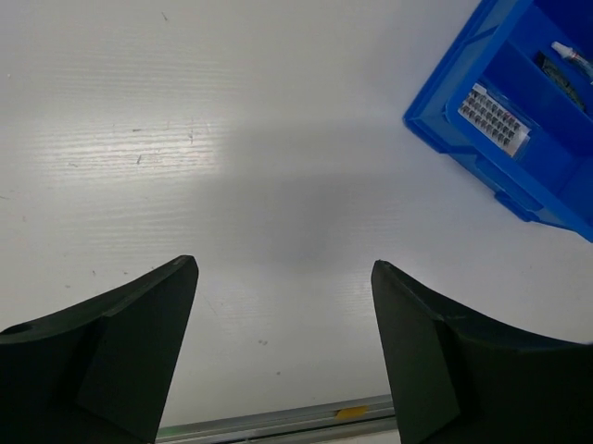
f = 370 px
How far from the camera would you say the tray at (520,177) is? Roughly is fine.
11 inches
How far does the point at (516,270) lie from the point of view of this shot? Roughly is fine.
16 inches
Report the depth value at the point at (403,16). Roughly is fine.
13 inches
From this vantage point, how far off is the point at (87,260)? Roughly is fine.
13 inches
